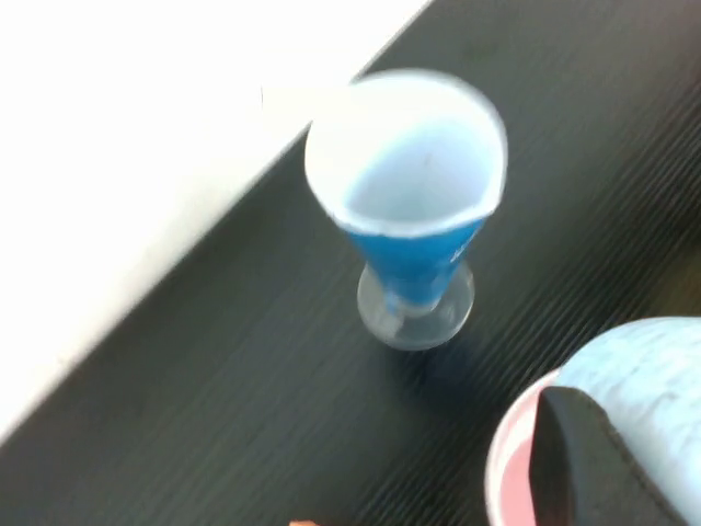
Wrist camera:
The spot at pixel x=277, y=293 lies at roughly 0.334 metres from the camera.
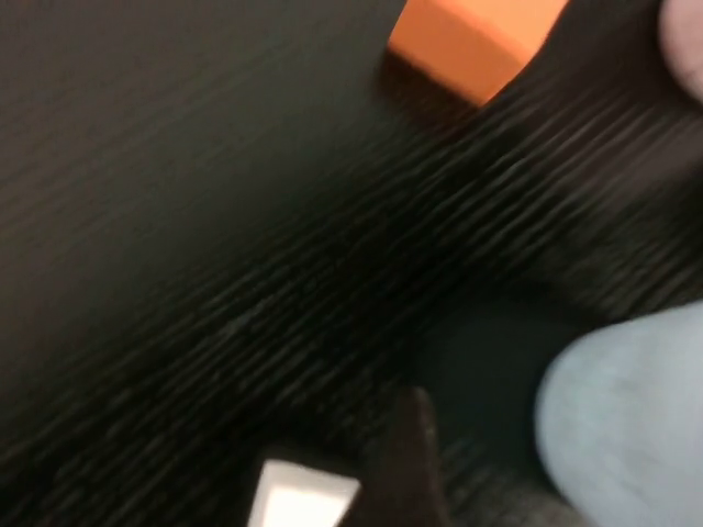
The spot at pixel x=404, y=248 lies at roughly 0.209 metres from the camera.
